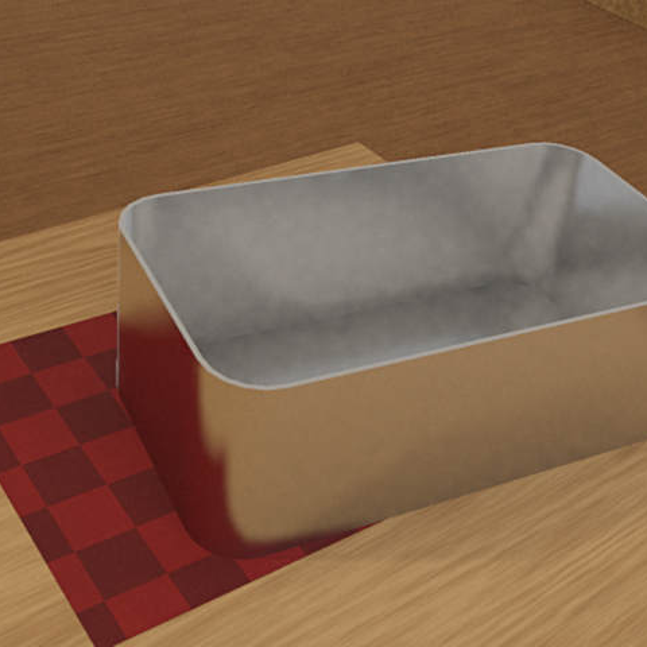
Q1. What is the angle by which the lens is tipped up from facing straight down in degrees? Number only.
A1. 53

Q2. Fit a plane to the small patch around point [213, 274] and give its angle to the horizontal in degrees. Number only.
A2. 90

